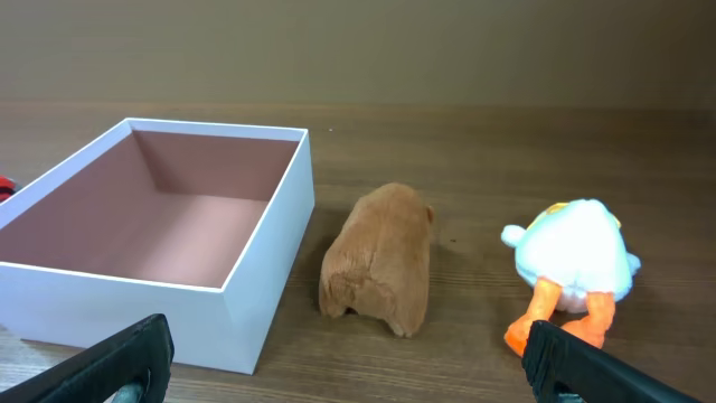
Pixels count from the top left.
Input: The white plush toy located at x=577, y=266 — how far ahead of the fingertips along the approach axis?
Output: 14.0 cm
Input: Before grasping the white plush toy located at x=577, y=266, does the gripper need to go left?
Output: no
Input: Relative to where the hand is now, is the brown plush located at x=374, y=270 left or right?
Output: right
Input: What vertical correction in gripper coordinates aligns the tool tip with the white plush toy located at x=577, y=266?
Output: down 7.7 cm
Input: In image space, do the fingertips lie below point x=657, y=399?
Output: no
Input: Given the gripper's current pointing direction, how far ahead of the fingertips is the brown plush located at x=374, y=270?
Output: 12.8 cm
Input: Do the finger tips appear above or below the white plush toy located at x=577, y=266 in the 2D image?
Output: below
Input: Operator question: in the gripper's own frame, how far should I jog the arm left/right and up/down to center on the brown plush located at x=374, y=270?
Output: right 1.2 cm, down 7.1 cm
